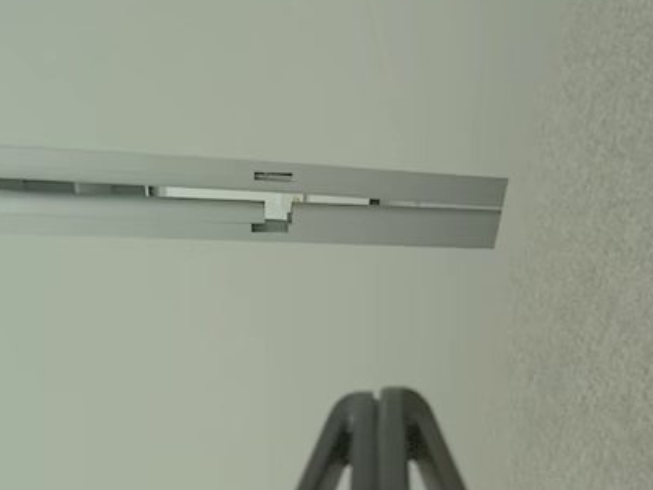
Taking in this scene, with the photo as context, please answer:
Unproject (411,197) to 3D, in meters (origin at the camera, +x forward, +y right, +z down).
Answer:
(0.772, 0.083, -0.044)

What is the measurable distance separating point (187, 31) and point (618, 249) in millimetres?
509

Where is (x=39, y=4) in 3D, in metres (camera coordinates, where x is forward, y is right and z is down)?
(0.685, -0.233, -0.195)

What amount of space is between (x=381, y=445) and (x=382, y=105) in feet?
2.17

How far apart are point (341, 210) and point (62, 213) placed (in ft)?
0.86

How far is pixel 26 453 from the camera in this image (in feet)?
2.89

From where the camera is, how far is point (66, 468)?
0.89 meters

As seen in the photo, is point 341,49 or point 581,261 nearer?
point 581,261

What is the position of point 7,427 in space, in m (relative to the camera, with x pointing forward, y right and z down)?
(0.865, -0.350, 0.202)

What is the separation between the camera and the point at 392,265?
803mm

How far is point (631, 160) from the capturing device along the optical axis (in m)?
0.27

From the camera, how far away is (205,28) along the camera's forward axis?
27.53 inches

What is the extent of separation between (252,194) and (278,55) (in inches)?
5.05

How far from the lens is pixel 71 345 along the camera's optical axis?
0.83 metres

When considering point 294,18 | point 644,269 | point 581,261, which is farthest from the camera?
point 294,18

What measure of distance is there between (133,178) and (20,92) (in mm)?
117

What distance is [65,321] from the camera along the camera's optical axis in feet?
2.67

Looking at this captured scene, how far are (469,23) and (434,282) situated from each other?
0.826ft

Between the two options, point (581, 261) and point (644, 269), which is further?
point (581, 261)

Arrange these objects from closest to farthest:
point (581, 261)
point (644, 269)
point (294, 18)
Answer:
point (644, 269) → point (581, 261) → point (294, 18)

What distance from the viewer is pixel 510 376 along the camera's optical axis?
377 millimetres

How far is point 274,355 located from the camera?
84.2cm
